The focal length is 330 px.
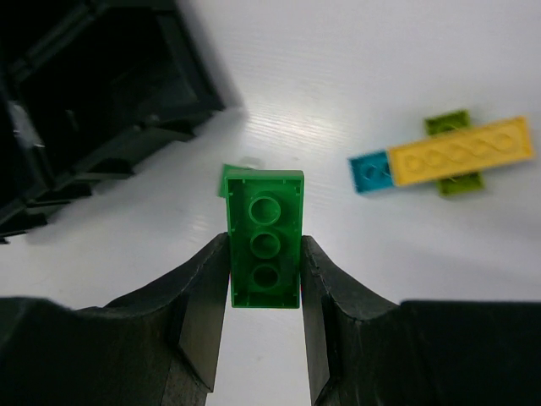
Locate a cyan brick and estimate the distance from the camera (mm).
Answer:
(371,172), 278 mm

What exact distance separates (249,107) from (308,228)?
13.3 centimetres

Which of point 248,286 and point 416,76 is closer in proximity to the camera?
point 248,286

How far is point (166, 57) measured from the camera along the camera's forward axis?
35.4cm

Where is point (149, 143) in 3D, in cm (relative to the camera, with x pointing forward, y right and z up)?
(32.0, -12.4, 5.6)

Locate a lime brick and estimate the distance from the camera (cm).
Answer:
[452, 124], 25.6 cm

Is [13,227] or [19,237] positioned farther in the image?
[19,237]

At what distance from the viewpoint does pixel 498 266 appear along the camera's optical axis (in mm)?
272

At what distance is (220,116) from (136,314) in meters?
0.30

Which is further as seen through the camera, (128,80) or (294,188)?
(128,80)

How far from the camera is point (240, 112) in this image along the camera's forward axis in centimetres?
33.3

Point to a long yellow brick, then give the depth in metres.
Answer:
(461,152), 0.247 metres

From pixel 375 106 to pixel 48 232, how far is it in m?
0.43

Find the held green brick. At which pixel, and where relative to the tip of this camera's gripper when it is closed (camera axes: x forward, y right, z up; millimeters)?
[266, 220], offset (-10, 1, 10)

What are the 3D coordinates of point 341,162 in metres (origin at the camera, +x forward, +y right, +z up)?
(0.306, 0.059, 0.035)

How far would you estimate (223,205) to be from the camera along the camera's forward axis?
34.7cm

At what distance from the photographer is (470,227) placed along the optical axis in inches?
10.89

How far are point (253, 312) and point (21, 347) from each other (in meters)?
0.33

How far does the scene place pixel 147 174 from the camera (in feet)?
1.23

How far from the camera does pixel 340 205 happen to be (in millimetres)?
309

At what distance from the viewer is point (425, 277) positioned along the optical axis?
290 millimetres
